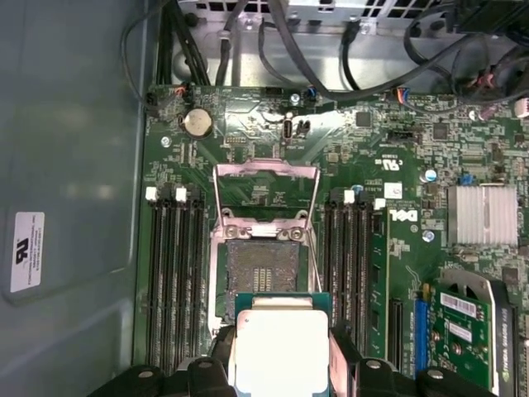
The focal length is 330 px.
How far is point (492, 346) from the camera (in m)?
0.167
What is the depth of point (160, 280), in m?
0.234
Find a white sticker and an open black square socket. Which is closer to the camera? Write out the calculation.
White sticker: pixel (26, 252), depth ≈ 12.7 cm
Open black square socket: pixel (263, 268), depth ≈ 23.5 cm
Comparison: 12.7 < 23.5
Closer: white sticker
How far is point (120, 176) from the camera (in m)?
0.210
